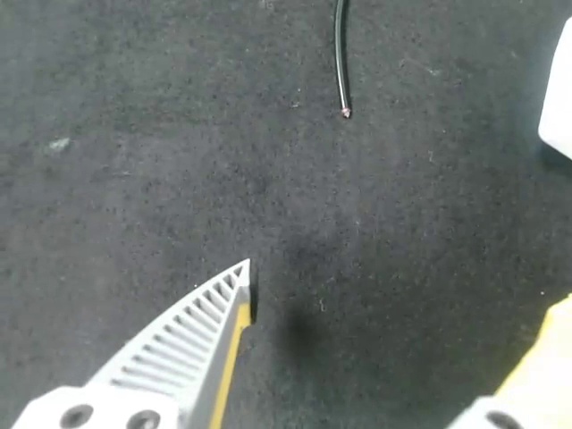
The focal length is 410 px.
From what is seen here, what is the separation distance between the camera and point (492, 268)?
145mm

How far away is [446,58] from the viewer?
0.527 ft

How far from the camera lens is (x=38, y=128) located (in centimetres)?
16.2

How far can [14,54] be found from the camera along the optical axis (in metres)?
0.168

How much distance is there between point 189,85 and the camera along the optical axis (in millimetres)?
162

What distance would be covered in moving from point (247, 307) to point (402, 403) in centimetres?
6.7

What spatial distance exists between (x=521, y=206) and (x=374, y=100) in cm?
6.7

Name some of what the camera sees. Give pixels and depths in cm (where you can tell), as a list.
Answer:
- black cord [340,63]
- socket block [559,107]: 13.8 cm

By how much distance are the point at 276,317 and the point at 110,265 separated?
6.5cm

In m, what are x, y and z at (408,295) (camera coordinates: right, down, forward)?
(0.047, 0.031, 0.145)

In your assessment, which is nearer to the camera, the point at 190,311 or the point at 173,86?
the point at 190,311

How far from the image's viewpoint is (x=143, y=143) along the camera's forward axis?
159 mm

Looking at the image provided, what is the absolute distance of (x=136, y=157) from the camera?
0.519 feet

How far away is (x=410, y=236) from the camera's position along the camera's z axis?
5.86 inches

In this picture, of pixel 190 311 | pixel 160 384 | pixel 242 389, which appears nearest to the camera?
pixel 160 384

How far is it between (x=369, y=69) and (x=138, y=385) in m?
0.136

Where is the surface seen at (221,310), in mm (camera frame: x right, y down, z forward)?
(-15, 28, 113)

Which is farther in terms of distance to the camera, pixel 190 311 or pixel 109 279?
pixel 109 279
